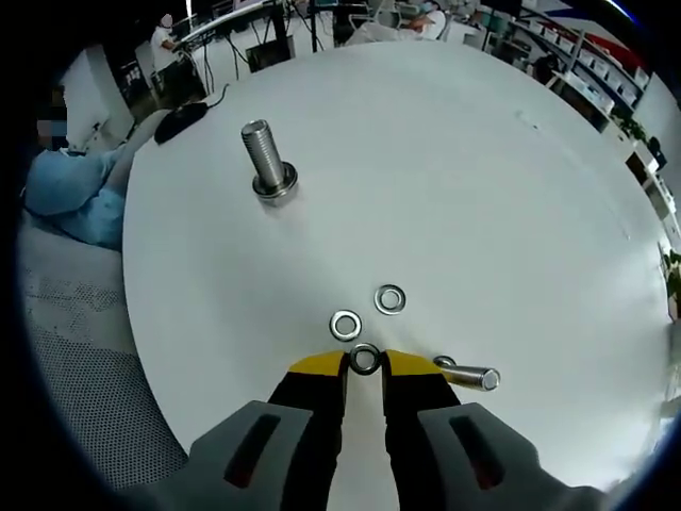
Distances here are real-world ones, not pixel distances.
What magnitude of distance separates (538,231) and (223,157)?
32.0 centimetres

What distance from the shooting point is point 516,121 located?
0.238 m

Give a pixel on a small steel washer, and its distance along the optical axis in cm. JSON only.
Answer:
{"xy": [364, 359], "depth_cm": 11.7}

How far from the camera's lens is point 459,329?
0.404ft

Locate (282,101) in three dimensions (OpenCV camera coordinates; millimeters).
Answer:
(-102, -204, 240)

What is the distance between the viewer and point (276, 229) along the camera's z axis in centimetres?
15.4

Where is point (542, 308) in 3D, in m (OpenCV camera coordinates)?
(0.140, 0.042, 0.125)

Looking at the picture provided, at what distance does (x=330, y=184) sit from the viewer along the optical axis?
0.559 ft

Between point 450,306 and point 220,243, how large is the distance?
169 mm

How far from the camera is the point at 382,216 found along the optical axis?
157mm

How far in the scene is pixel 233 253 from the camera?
14.6 cm

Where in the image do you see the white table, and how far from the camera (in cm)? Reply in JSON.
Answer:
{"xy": [511, 214], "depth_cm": 16.0}

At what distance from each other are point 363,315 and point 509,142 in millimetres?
267

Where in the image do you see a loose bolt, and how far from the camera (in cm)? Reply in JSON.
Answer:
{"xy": [468, 374], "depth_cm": 7.1}

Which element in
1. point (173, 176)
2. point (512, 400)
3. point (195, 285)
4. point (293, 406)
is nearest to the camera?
point (293, 406)

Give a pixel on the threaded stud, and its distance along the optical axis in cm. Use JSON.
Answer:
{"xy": [262, 161], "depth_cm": 12.8}

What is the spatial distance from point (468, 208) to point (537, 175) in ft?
0.436

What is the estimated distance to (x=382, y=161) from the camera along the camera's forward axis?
0.182m

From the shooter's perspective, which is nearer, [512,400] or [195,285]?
[512,400]

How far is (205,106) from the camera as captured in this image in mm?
247

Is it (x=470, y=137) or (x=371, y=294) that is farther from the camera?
(x=470, y=137)
